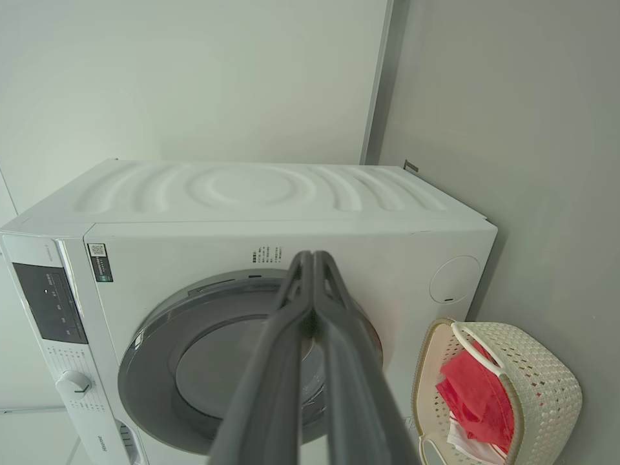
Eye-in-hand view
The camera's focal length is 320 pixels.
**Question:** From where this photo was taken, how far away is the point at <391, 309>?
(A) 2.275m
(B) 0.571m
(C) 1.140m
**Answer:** B

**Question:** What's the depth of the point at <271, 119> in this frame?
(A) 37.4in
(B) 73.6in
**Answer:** A

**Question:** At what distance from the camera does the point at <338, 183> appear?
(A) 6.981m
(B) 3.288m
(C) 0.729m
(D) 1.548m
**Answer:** C

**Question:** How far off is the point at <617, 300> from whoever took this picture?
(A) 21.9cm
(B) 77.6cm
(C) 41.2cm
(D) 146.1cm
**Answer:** C

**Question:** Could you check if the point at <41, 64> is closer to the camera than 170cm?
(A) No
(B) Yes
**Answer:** B

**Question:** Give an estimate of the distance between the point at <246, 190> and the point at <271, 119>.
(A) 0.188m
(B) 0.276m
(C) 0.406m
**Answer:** C

